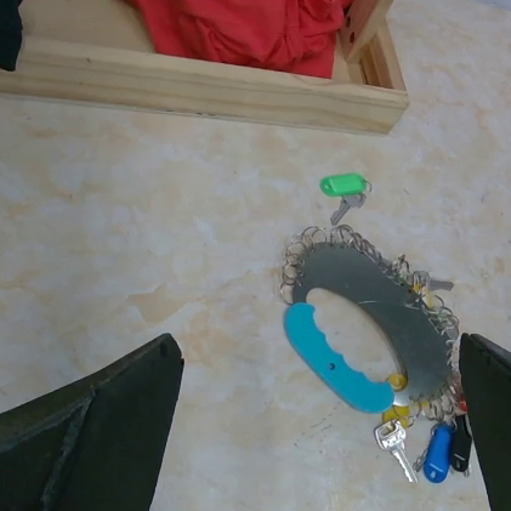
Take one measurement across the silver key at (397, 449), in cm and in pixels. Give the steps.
True size: about 5.2 cm
Edges: (385, 424), (414, 483)
Size in pixels = sqrt((414 - 385)^2 + (483 - 424)^2) = 66 px
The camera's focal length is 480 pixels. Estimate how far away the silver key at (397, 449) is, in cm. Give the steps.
Depth = focal length * true size / size in pixels = 480 * 5.2 / 66 = 37.8 cm
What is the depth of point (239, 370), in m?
0.366
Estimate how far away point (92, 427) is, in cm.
9.1
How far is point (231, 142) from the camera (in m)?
0.442
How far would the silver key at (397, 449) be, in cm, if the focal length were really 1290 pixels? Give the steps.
Depth = focal length * true size / size in pixels = 1290 * 5.2 / 66 = 101.6 cm
